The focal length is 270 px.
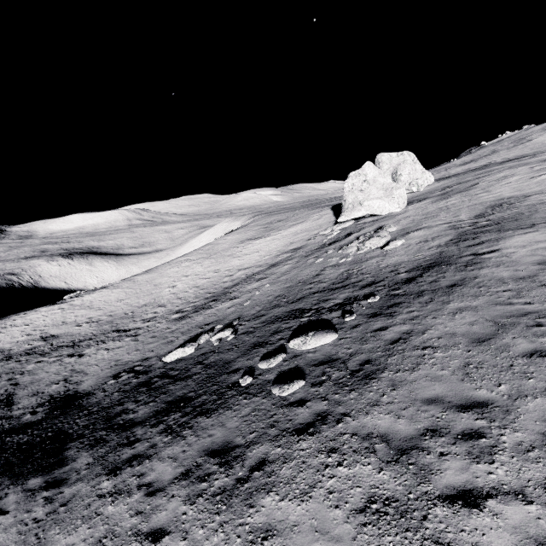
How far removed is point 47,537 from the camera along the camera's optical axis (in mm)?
6793

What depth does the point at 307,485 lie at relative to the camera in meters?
5.40

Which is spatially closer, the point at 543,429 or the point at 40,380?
the point at 543,429

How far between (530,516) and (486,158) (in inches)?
2805

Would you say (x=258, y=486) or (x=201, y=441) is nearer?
(x=258, y=486)

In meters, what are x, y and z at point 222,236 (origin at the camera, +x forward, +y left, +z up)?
(57.75, 10.74, 7.67)

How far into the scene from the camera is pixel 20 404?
17.1m

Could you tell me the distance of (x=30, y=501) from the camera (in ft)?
27.2

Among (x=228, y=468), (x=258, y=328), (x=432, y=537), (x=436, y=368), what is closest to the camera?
(x=432, y=537)

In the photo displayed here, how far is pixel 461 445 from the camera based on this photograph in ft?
16.6

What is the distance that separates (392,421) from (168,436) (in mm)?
6846

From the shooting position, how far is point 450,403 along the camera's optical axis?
597cm

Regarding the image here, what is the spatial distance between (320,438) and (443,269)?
33.4 feet

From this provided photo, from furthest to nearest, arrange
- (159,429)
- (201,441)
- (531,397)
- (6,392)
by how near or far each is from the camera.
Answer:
(6,392), (159,429), (201,441), (531,397)

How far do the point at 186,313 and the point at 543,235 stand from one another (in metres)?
25.2

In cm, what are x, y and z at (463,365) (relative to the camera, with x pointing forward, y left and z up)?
(684, -478, -232)

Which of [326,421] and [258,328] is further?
[258,328]

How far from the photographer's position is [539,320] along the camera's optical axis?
24.4ft

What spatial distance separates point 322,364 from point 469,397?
4.17 m

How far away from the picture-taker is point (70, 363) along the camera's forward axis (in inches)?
885

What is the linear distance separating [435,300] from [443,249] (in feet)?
19.7

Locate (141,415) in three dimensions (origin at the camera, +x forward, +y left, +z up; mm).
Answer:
(10828, 5228, -5634)

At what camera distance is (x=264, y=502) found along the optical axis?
17.8 ft
